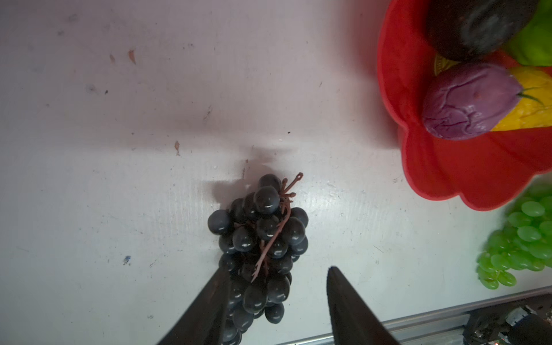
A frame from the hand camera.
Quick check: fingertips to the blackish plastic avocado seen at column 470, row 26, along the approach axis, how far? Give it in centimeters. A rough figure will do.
The forward distance from the fingertips along the gripper's axis to the blackish plastic avocado seen at column 470, row 26 is 10 centimeters.

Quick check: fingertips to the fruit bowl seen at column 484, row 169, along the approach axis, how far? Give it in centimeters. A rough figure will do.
The forward distance from the fingertips along the gripper's axis to the fruit bowl seen at column 484, row 169 is 11 centimeters.

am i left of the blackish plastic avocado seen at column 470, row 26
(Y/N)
Y

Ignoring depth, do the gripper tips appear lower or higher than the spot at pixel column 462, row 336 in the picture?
In the picture, the gripper tips appear higher than the spot at pixel column 462, row 336.

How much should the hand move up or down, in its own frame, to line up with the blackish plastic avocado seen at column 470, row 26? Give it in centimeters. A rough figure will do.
In the tool frame, the vertical correction needed to align with the blackish plastic avocado seen at column 470, row 26 is 11 centimeters up.

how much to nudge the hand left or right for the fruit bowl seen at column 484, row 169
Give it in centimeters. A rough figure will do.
The left/right gap between the gripper fingers and the fruit bowl seen at column 484, row 169 measures 21 centimeters right.

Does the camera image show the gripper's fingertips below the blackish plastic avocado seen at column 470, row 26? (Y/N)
Y.

